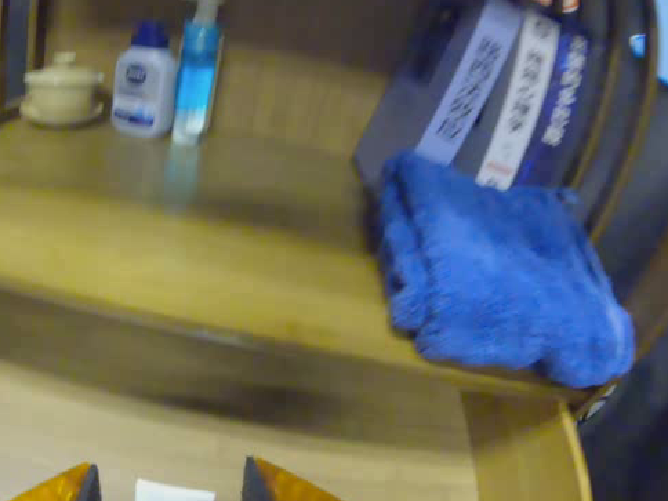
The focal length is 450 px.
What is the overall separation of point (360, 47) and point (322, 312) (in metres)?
0.381

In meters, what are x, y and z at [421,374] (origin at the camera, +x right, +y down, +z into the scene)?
(0.051, 0.074, 0.237)

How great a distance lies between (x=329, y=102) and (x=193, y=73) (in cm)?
16.7

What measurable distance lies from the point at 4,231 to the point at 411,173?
0.270 m

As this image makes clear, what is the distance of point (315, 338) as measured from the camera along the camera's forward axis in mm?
224

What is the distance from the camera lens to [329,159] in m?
0.510

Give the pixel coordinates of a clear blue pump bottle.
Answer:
(198,65)

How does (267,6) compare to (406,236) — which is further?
(267,6)

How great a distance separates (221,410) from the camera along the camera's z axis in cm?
28.6

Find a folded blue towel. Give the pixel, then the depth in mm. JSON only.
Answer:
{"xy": [496, 275], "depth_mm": 240}

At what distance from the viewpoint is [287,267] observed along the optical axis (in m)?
0.273

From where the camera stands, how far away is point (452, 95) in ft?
1.149

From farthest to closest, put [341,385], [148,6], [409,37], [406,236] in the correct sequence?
[409,37]
[148,6]
[341,385]
[406,236]

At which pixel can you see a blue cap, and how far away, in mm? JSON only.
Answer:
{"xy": [151, 33], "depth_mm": 357}

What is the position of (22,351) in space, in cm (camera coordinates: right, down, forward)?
(-21.8, 8.1, 25.8)

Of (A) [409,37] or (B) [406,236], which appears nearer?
(B) [406,236]

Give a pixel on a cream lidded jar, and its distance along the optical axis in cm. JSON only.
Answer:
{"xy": [62, 90], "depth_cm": 35.5}

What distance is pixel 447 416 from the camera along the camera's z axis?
35.9cm

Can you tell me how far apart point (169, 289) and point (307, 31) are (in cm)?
39.1

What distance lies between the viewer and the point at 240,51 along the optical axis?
1.498 feet

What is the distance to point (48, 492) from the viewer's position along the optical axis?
0.090 metres
